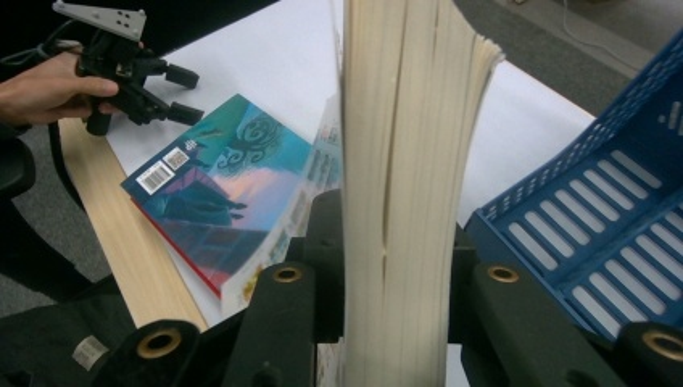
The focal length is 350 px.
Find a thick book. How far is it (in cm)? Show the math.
Pixel: (215, 189)
Edge pixels: (168, 241), (292, 131)
Apparent span = √((292 - 168)² + (241 - 131)²) = 166 px
Physical span ≈ 17.0 cm
Depth = focal length × physical span / apparent span = 350 × 17.0 / 166 = 35.8 cm
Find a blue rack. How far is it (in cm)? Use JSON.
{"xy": [583, 221], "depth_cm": 36.7}
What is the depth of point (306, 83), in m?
0.492
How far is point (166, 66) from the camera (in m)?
0.463
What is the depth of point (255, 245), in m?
0.328
